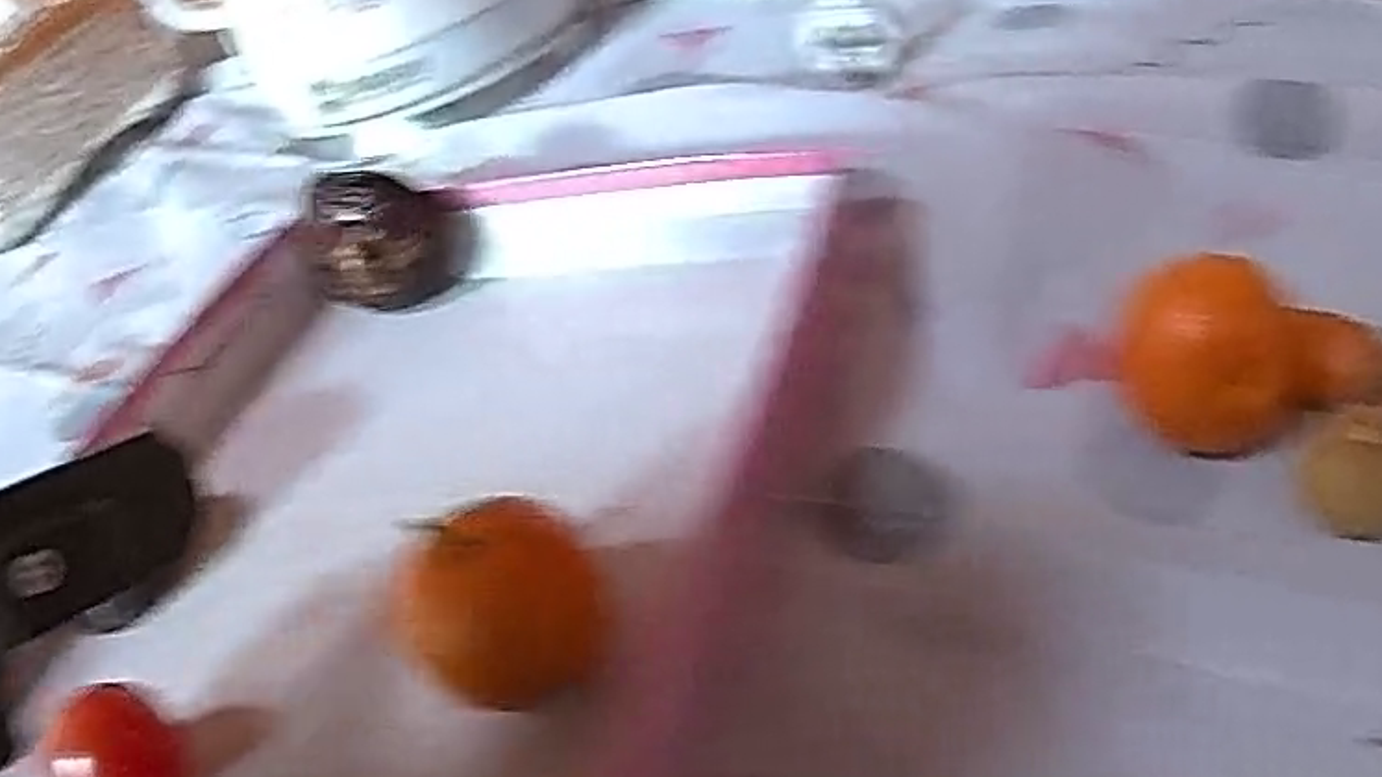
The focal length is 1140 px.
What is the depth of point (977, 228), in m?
0.280
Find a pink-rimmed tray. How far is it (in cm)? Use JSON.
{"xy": [752, 456], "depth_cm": 20.8}
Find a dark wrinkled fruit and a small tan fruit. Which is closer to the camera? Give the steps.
Dark wrinkled fruit: at (382, 235), depth: about 32.1 cm
Small tan fruit: at (1368, 470), depth: about 17.9 cm
Comparison: 17.9 < 32.1
Closer to the camera: small tan fruit
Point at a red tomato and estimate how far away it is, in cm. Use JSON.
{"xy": [115, 752], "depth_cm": 20.6}
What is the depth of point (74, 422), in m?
0.365
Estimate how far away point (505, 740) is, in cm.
20.7
